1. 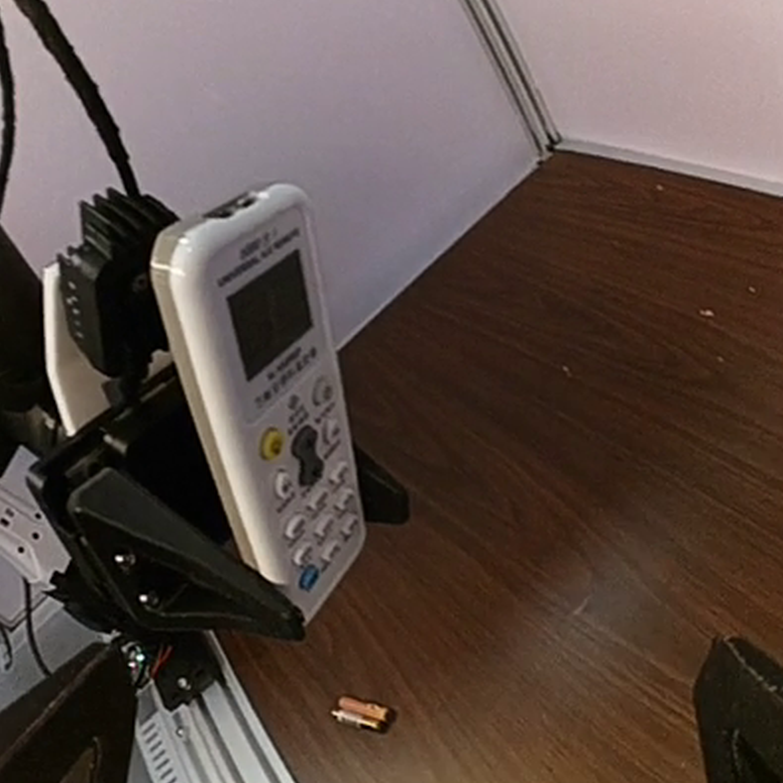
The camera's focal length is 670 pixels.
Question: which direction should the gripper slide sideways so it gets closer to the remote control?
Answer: Left.

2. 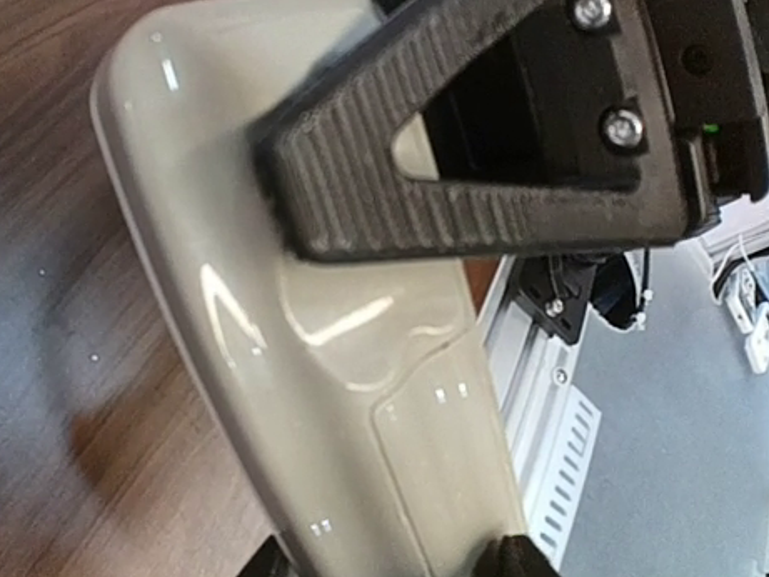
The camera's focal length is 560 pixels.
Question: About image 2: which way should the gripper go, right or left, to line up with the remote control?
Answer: Left.

